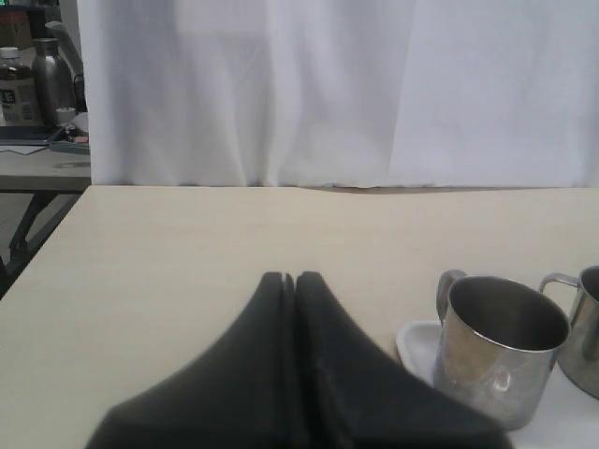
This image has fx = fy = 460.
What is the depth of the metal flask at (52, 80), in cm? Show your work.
True span ≈ 14.6 cm
Opposite edges: (45, 38), (58, 108)
Span in the image = √((58 − 45)² + (108 − 38)²) = 71 px
Distance = focal length × true span ÷ span in the image = 460 × 14.6 ÷ 71 = 94.6 cm
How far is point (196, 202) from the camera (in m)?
0.647
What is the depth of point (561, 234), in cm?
60.4
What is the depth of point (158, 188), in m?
0.683
